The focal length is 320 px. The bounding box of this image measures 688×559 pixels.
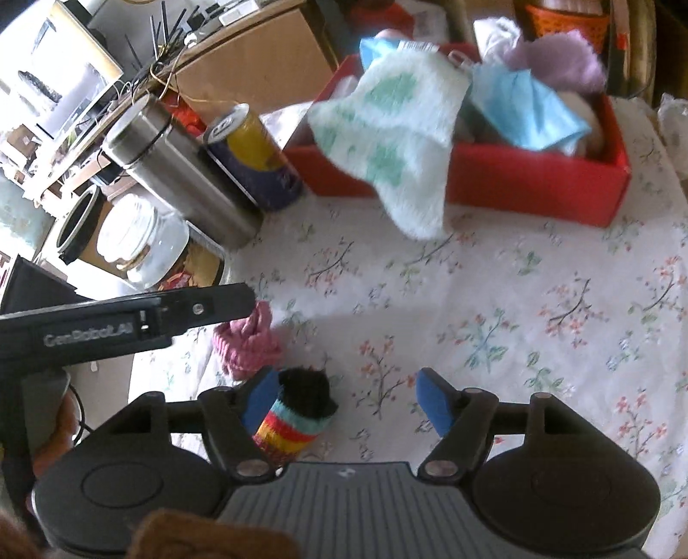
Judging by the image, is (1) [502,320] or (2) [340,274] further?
(2) [340,274]

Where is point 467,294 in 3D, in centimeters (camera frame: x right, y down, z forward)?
(8.5, -0.3, 21.5)

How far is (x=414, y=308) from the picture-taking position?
227 mm

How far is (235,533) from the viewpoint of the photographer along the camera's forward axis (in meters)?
0.036

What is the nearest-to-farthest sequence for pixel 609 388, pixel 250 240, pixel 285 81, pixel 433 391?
pixel 433 391, pixel 609 388, pixel 250 240, pixel 285 81

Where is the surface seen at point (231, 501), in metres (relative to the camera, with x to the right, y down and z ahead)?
(-0.020, 0.036, 0.046)

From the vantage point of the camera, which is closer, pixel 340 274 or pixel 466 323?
pixel 466 323

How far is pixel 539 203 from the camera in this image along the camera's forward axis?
0.656ft

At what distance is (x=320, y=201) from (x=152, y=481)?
28.8 centimetres

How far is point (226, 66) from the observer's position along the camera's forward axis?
21.23 inches

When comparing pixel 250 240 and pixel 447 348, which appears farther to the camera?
pixel 250 240

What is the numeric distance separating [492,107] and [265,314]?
21.6 cm

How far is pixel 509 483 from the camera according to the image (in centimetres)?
4.8

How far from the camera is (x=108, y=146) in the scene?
0.174 m

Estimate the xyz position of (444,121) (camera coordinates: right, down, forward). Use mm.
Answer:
(58, -105, 163)

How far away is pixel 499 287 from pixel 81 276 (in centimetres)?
113.8

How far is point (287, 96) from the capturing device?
0.615m

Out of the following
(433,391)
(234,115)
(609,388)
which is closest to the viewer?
(433,391)

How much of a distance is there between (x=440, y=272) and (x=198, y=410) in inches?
7.59

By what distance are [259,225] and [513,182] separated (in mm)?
241

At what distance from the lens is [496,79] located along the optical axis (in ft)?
0.559

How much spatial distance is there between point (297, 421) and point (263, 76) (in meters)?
0.694

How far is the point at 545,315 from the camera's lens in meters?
0.188
